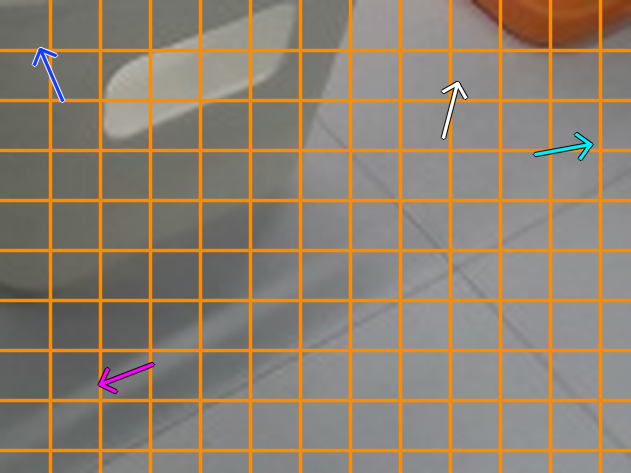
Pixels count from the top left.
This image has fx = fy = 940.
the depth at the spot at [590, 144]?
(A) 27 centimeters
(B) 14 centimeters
A
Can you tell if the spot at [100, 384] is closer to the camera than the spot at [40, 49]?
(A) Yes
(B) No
B
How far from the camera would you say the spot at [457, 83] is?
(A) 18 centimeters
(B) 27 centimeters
B
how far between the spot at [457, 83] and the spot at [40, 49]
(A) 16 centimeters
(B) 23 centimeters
A
